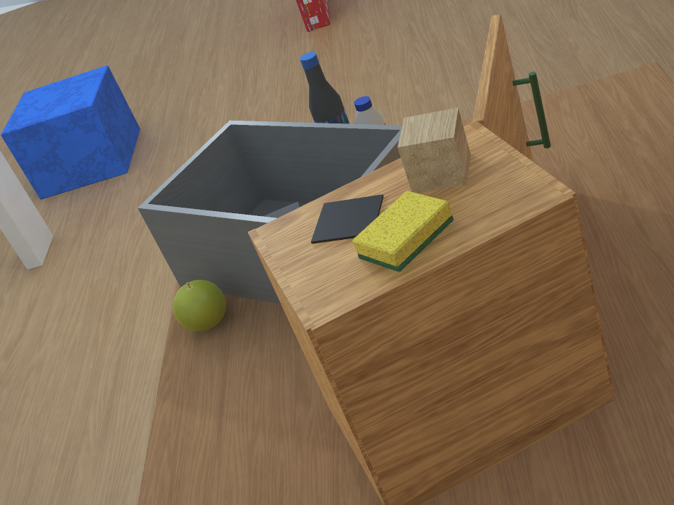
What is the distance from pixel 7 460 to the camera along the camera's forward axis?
2.32 m

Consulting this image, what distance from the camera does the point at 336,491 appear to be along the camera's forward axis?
109.0 centimetres

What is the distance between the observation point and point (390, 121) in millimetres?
3110

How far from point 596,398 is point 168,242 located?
2.441 feet

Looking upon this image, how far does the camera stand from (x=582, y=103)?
1610 millimetres

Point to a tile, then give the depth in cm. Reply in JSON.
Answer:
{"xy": [346, 218], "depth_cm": 98.8}

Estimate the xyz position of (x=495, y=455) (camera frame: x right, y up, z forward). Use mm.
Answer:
(183, -236, 1039)

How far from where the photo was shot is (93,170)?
3.42m

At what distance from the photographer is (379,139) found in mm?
1425

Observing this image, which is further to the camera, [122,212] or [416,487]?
[122,212]

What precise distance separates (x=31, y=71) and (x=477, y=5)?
247.1cm

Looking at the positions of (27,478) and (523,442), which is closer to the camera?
(523,442)

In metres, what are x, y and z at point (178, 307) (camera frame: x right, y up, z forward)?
(-0.245, -0.085, 1.389)

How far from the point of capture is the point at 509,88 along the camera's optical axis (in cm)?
128.1

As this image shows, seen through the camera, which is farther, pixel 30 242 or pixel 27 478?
pixel 30 242

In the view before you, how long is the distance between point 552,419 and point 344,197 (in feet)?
1.17

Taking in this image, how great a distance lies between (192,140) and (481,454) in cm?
264.6

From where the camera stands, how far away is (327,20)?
13.009 feet
